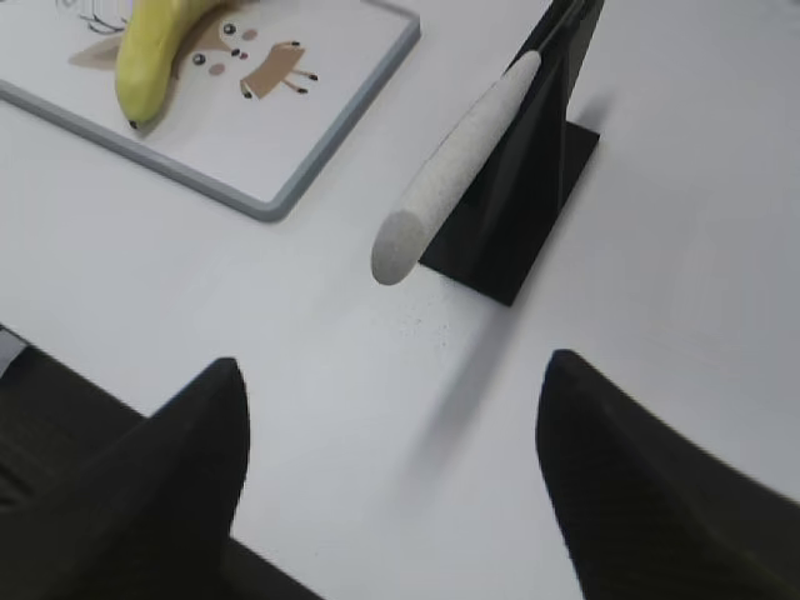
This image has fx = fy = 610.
lateral correction for the board at pixel 276,78 = left: 82 mm
approach-axis distance from fingertips to the board at pixel 276,78 = 381 mm
